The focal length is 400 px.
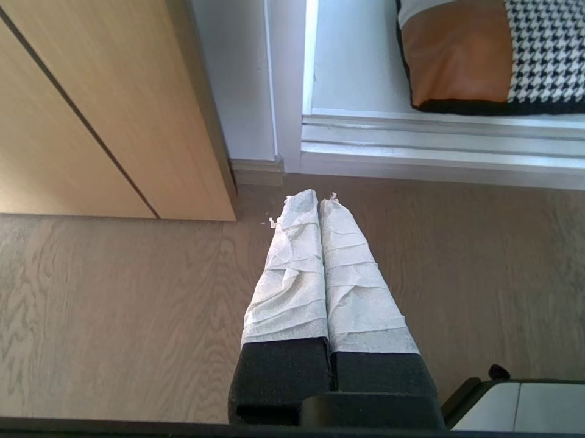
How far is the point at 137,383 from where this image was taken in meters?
0.67

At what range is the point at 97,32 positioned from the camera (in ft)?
1.19

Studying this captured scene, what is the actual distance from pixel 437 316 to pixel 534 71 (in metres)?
0.47

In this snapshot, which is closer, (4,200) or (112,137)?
(112,137)

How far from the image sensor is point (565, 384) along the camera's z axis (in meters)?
0.44

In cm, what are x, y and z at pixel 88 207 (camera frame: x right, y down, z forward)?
(-38.6, -2.1, 73.1)

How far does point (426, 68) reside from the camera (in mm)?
723

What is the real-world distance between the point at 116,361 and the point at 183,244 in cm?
24.3

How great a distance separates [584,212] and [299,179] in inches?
22.96

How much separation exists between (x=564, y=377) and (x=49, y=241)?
3.236ft

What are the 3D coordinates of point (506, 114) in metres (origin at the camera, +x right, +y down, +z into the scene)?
(0.406, -0.200, 0.767)

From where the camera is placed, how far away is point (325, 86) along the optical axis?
2.773ft

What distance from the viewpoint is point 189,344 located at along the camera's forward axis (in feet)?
2.30

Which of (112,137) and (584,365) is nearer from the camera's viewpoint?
(112,137)

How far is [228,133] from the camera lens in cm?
69.6

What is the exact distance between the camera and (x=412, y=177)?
840 millimetres

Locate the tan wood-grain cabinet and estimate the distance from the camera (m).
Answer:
(38, 110), 0.470 m
